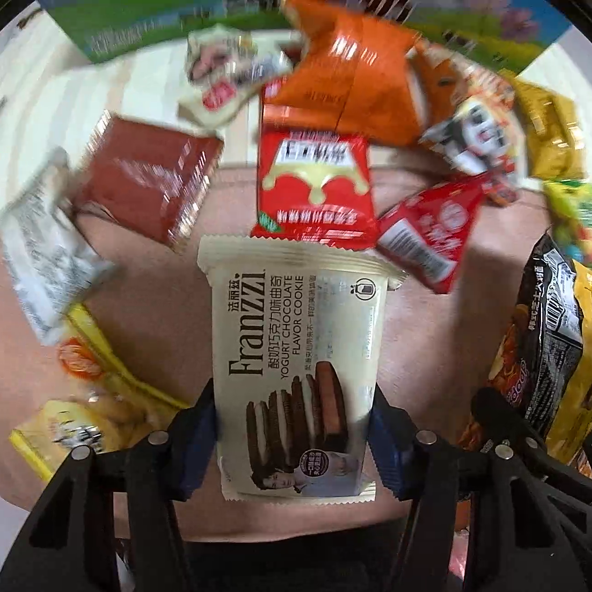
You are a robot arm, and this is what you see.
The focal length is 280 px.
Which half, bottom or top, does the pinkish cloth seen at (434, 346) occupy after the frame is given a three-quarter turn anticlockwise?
Bottom

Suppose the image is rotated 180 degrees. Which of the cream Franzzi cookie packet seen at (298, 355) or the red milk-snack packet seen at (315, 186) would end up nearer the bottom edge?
The red milk-snack packet

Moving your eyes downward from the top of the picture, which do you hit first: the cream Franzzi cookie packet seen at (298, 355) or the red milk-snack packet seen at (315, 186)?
The red milk-snack packet

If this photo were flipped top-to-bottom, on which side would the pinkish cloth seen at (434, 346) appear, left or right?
Right

